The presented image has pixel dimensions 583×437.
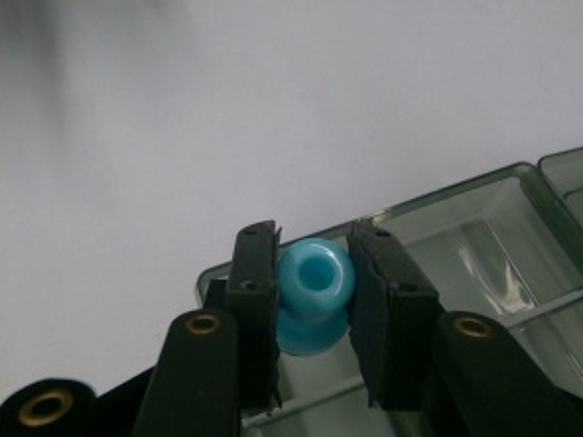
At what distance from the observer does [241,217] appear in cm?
20.1

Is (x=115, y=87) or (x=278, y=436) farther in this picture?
(x=115, y=87)

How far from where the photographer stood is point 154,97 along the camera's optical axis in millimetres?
234

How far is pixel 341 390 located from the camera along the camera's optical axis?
0.158m

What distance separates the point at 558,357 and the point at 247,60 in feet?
0.683

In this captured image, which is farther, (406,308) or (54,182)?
(54,182)

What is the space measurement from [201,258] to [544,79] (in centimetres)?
20.3

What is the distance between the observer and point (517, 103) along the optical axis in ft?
0.750

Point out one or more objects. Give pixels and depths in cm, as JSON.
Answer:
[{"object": "little blue bead", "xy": [312, 288], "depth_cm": 8.3}]

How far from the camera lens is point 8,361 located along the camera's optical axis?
17.2cm

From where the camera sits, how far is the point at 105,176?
0.212 metres

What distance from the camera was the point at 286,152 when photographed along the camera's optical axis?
0.217 metres

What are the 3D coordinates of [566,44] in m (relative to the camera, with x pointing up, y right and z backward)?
(0.097, 0.153, -0.247)

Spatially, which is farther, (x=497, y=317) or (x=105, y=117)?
(x=105, y=117)

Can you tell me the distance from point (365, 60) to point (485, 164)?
88 millimetres

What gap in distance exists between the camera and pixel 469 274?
0.613 feet

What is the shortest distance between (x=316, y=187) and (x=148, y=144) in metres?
0.090

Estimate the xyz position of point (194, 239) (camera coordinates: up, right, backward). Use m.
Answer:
(-0.010, -0.045, -0.196)
